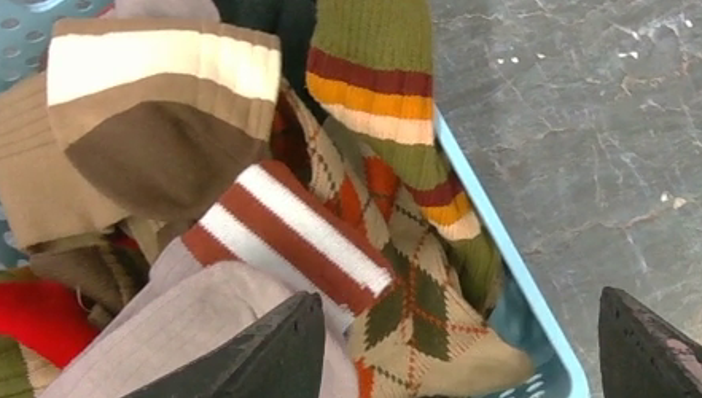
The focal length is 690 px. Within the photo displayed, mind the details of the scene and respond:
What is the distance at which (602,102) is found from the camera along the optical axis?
1.103ft

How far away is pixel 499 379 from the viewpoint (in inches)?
11.28

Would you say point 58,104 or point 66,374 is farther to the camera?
point 58,104

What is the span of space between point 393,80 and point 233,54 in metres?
0.062

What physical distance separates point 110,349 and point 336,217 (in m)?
0.084

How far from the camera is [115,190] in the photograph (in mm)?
256

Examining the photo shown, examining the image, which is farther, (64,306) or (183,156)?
(64,306)

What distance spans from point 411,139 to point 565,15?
13.9 cm

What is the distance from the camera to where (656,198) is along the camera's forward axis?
32.6cm

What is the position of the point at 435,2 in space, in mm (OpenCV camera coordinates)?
(45, -103, 362)

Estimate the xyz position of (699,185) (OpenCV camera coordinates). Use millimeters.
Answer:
(173, -7, 321)

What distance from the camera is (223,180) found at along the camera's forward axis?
0.259 metres

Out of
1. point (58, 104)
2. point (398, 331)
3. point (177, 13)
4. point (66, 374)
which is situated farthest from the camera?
point (177, 13)

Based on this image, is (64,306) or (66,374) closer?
(66,374)

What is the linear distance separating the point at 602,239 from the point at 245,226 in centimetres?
18.2

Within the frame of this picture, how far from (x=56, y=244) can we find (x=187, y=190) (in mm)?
98

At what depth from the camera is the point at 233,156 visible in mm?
262

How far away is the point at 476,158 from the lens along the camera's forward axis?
1.151ft

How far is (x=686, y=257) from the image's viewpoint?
32.0 cm

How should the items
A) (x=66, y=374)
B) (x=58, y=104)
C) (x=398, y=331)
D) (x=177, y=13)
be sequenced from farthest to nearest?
(x=177, y=13), (x=398, y=331), (x=58, y=104), (x=66, y=374)

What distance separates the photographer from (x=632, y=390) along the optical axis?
0.110 metres

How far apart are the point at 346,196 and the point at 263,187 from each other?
35 millimetres

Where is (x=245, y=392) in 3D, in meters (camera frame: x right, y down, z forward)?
(-0.014, 0.027, 0.099)
